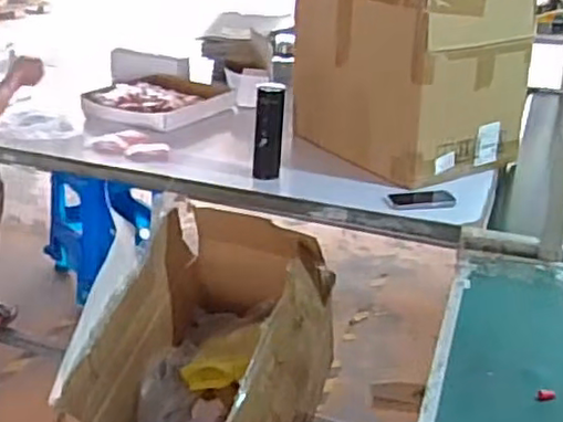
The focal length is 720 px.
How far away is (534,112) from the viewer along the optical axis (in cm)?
250.6

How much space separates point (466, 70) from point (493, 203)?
0.31 metres

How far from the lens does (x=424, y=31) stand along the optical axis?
1.54 meters

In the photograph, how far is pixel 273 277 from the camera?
5.977ft

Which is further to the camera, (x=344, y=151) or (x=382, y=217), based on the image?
(x=344, y=151)

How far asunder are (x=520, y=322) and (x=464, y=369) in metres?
0.18

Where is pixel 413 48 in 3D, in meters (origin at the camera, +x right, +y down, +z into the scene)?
(0.291, -0.360, 1.572)

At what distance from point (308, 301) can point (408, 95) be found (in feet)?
1.70

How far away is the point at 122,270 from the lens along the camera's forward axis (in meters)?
1.59

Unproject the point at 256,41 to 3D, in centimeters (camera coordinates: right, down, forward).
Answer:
(-8.5, -57.3, 239.6)

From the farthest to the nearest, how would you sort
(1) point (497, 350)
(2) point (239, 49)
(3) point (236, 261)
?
1. (2) point (239, 49)
2. (3) point (236, 261)
3. (1) point (497, 350)

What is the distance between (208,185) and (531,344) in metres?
0.89

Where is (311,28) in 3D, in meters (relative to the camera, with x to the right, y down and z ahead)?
(0.079, -0.480, 1.862)

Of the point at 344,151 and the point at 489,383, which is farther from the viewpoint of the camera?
the point at 344,151

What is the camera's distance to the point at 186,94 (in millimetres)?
2323

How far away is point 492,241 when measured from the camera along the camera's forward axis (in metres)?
1.46

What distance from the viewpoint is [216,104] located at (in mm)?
2317

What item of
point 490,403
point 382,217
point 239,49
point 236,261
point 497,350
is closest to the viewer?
point 490,403

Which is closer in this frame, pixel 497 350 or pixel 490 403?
pixel 490 403

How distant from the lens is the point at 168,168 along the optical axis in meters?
1.81

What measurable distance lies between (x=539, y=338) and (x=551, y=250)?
0.900 feet

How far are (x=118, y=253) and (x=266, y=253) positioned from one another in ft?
1.24

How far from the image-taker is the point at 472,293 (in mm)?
1273
